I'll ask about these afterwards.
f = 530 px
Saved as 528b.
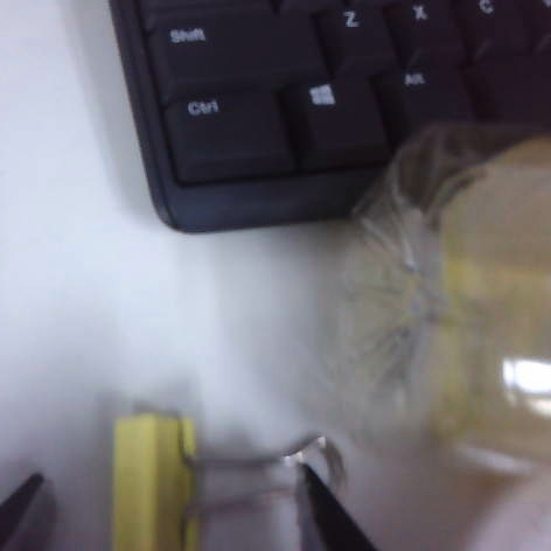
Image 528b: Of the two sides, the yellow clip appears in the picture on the left.
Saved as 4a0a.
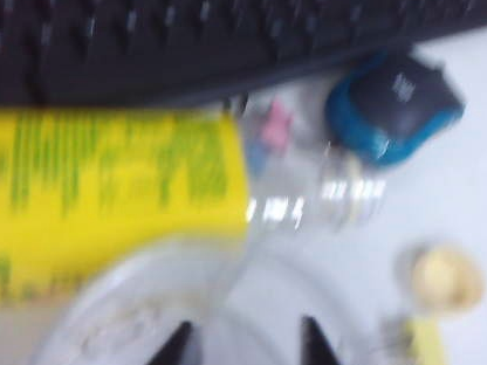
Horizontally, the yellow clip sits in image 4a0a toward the right.
